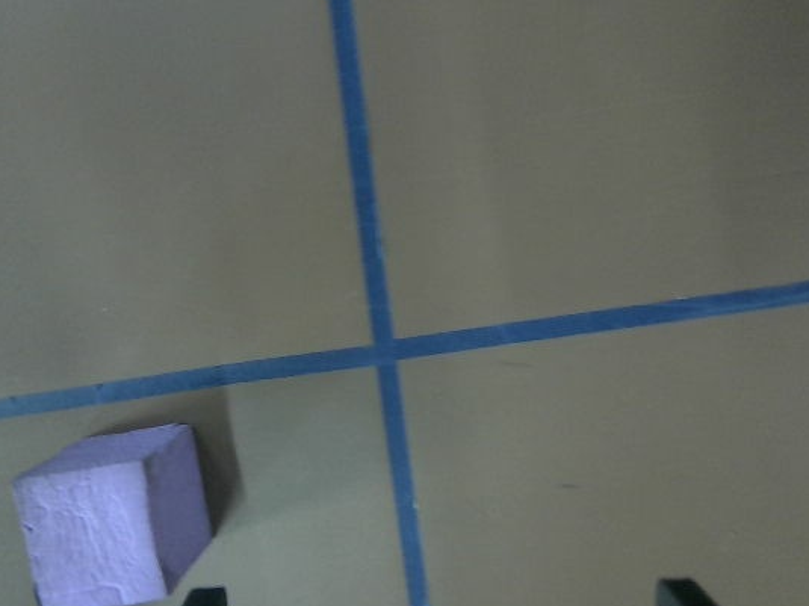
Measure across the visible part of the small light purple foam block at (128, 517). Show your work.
Physical span ~ 8.2 cm
Edge pixels: (24, 537), (204, 504)
Span in pixels = sqrt((204 - 24)**2 + (537 - 504)**2) = 183 px
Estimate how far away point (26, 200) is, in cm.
32.7
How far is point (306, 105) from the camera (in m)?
0.31
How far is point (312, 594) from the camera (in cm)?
34.9
